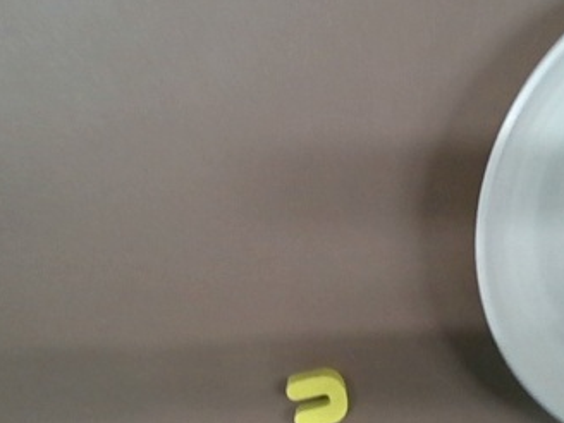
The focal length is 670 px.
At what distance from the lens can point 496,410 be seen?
11.06 inches

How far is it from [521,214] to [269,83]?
4.32 inches

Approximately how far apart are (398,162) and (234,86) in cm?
7.0

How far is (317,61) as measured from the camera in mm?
256

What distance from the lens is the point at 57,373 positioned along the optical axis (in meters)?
0.291

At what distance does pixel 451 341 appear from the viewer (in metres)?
0.275

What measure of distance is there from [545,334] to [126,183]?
0.589ft

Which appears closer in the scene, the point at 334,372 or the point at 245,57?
the point at 245,57

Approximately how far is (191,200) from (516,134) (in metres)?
0.128

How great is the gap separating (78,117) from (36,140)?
1.9 cm

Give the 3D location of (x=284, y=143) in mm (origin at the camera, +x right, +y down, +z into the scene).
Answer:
(2, -26, 263)

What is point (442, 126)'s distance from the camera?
0.257 meters

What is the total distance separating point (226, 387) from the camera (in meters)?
0.287

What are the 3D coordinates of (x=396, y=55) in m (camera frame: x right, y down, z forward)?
(0.044, -0.059, 0.253)

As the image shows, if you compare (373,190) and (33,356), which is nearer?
(373,190)

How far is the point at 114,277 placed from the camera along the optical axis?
280mm

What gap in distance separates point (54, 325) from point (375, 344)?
13.5cm

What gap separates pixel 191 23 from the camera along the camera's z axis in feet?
0.843

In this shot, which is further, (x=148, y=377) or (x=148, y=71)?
(x=148, y=377)

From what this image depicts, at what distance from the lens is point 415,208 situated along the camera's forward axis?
0.868 feet

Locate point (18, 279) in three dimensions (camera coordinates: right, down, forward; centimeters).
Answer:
(-10.8, 2.8, 28.3)
